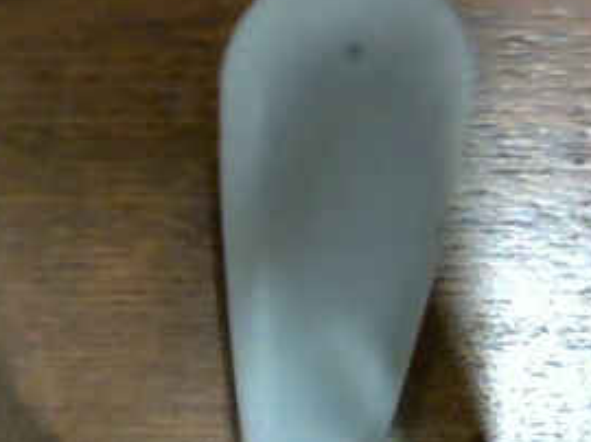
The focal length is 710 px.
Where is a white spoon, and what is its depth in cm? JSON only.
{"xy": [346, 62], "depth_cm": 6.1}
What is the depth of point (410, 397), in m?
0.089
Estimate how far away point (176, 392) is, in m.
0.090
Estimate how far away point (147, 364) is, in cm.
8.7
